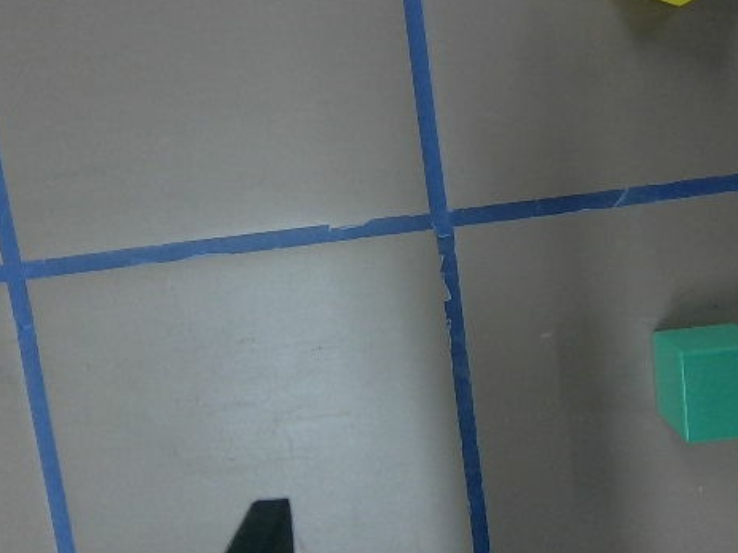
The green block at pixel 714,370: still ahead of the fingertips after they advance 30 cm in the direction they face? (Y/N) N.
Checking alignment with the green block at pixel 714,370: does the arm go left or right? right
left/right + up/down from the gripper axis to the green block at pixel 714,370 Right by 12.2 cm / down by 3.3 cm.
